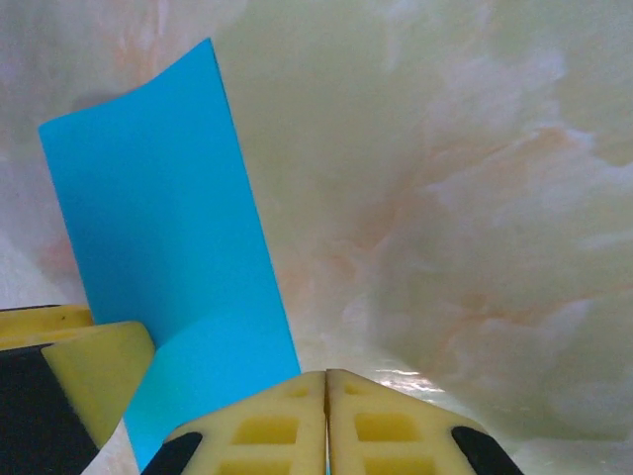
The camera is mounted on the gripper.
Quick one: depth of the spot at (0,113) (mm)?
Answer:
~211 mm
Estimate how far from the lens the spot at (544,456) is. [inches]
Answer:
~3.3 in
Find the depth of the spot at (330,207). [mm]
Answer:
~101 mm
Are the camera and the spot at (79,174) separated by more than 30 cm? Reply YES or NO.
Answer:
NO
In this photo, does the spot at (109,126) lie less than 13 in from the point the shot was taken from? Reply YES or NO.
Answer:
YES
